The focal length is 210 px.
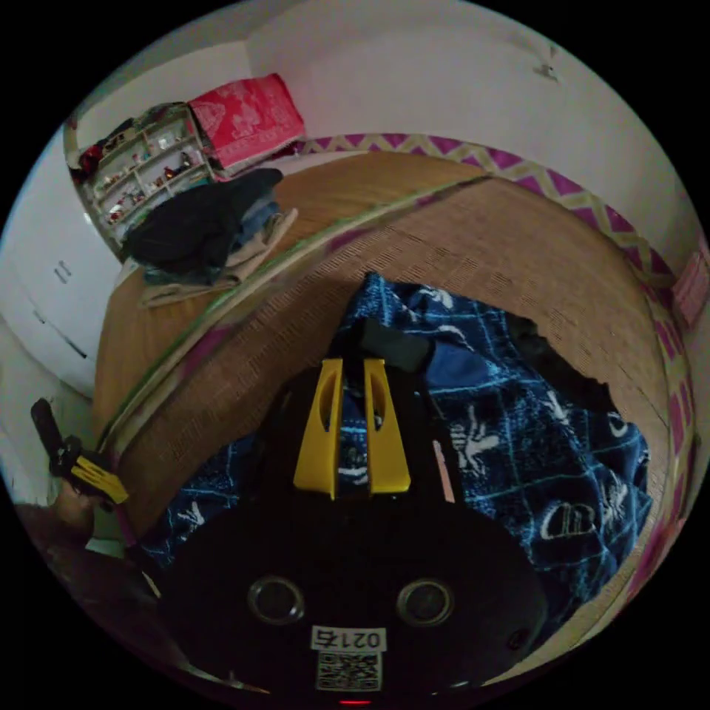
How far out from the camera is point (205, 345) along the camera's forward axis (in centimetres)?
30.7

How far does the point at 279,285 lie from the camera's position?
0.355 meters

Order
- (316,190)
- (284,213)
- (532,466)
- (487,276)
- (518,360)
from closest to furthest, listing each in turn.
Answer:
(532,466)
(518,360)
(487,276)
(284,213)
(316,190)

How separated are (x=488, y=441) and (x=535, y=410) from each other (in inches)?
3.12

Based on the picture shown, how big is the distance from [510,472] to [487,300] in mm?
259

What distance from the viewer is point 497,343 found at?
255 mm

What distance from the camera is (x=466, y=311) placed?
0.928 feet

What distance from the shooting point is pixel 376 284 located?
27.7 cm

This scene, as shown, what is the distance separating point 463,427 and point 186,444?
0.358 meters

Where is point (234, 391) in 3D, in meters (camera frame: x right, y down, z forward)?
(-0.170, 0.042, 0.259)

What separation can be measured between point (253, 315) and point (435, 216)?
0.510 m

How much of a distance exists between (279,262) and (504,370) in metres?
0.429

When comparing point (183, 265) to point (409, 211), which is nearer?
point (183, 265)

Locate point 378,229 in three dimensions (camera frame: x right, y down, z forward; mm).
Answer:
(46, -302, 430)

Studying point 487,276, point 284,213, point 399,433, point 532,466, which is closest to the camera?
point 399,433

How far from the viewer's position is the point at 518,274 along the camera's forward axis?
33.6cm

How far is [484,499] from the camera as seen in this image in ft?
0.526

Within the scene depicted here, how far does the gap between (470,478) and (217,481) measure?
0.283 meters

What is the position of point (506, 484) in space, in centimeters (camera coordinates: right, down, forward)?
(15.5, 12.9, 16.4)

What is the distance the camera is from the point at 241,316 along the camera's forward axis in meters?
0.327

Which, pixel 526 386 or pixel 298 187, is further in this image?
pixel 298 187

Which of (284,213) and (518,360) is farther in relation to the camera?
(284,213)

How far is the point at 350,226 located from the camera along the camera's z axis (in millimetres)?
445
